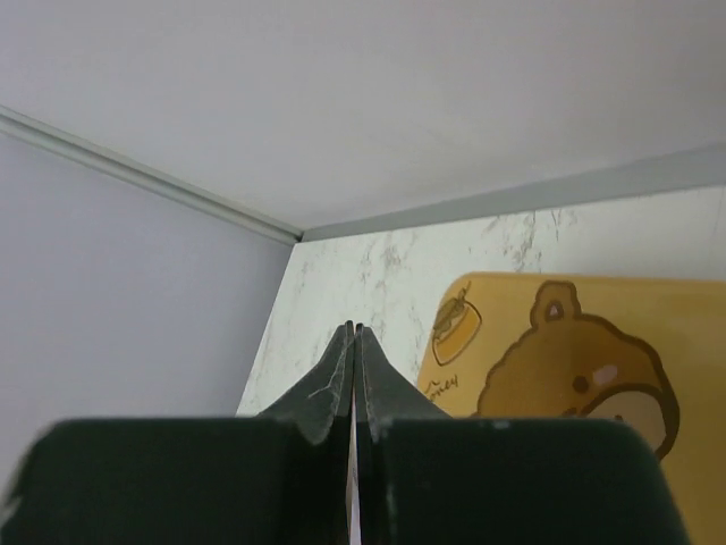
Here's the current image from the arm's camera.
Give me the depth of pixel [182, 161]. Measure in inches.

Estimated at 20.7 in.

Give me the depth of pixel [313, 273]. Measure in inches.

Estimated at 23.0 in.

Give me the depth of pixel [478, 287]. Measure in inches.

Estimated at 7.9 in.

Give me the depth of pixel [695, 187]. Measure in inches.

Estimated at 7.7 in.

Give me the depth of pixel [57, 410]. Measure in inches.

Estimated at 24.6 in.

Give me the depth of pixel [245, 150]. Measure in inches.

Estimated at 16.3 in.

